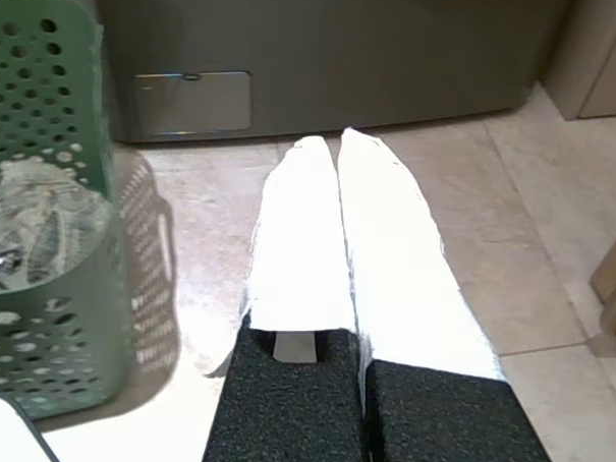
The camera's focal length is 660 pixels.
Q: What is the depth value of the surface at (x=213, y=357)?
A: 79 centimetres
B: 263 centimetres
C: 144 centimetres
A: A
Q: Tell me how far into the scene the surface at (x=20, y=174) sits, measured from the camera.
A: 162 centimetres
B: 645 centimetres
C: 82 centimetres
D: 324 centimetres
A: C
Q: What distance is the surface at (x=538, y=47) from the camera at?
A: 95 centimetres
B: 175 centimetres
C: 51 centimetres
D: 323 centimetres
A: A
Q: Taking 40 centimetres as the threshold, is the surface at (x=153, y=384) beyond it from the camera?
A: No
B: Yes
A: B
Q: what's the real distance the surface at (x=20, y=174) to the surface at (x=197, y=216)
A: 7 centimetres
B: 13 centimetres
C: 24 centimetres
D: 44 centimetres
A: C
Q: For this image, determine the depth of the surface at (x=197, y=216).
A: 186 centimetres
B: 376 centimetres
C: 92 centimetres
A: C
